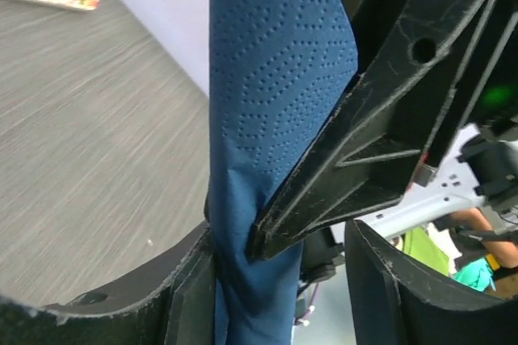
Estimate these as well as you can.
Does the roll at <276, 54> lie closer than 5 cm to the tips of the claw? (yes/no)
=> no
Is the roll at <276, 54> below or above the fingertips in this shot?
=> above
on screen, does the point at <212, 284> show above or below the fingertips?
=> below
